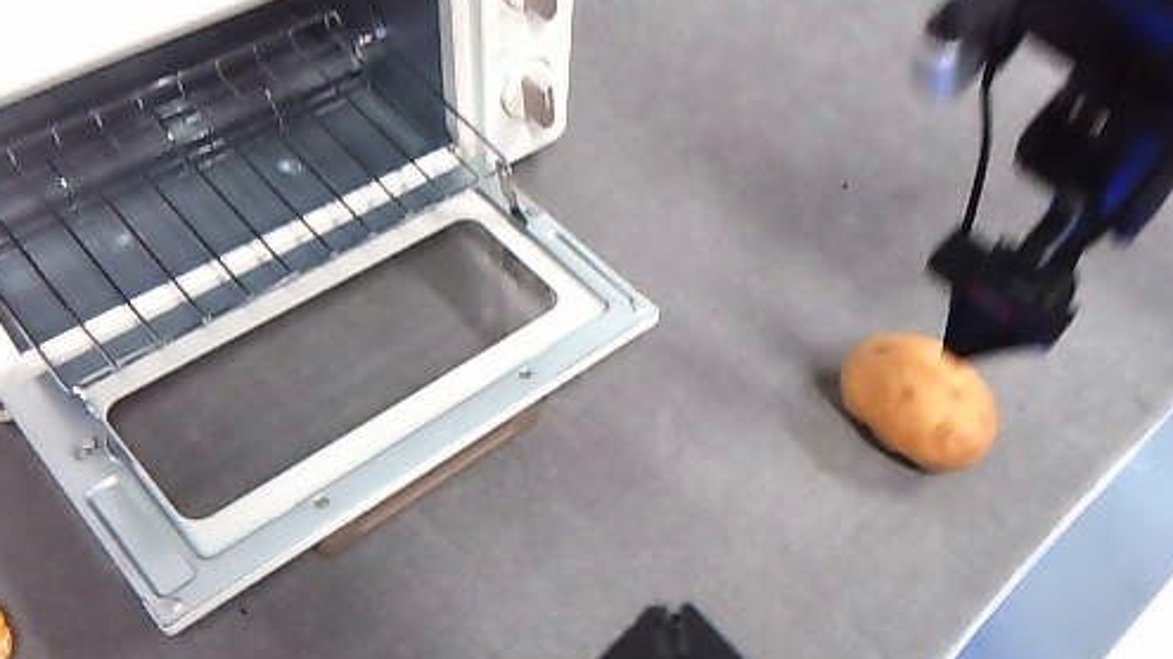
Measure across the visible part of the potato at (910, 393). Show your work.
True size ≈ 9.3 cm
Opposite edges: (851, 351), (986, 447)
Apparent size = √((986 - 851)² + (447 - 351)²) = 166 px
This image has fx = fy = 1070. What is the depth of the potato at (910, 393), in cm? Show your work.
Distance from the camera = focal length · true size / apparent size = 1070 · 9.3 / 166 = 59.9 cm
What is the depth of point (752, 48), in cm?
79.8
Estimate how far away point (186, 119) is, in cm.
63.2
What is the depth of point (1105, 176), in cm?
41.6
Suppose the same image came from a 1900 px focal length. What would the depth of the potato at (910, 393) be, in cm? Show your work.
Distance from the camera = focal length · true size / apparent size = 1900 · 9.3 / 166 = 106.4 cm
